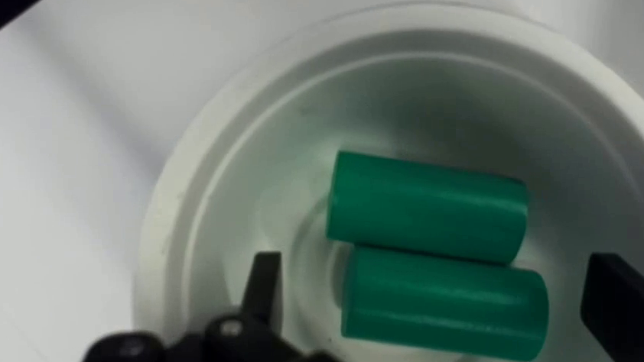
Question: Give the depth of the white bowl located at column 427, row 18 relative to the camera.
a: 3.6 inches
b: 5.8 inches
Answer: b

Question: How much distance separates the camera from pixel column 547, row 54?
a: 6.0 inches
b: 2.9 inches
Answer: a

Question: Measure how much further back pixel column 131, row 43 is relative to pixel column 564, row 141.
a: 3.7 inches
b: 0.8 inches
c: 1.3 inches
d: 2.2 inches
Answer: c

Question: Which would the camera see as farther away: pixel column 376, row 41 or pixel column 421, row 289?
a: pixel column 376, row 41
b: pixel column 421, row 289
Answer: b

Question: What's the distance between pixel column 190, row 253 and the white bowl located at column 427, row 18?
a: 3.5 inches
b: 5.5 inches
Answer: a

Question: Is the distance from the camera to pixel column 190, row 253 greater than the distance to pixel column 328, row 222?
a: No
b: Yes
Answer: a

